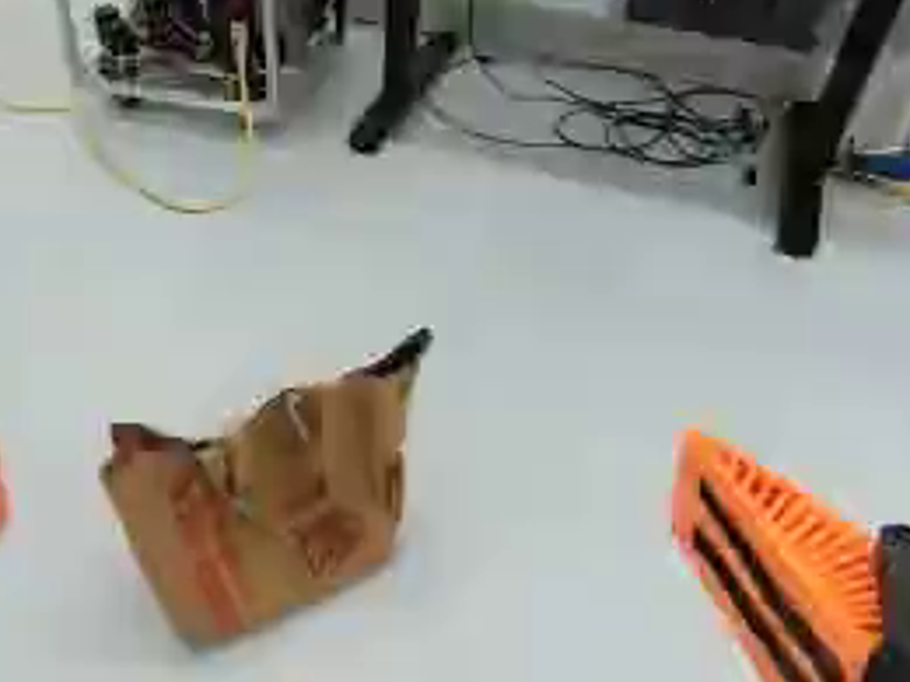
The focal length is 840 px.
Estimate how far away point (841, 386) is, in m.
1.283
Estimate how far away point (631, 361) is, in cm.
132.5
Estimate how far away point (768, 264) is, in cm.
150.2
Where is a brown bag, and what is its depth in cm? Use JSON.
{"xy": [264, 494], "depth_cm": 90.1}
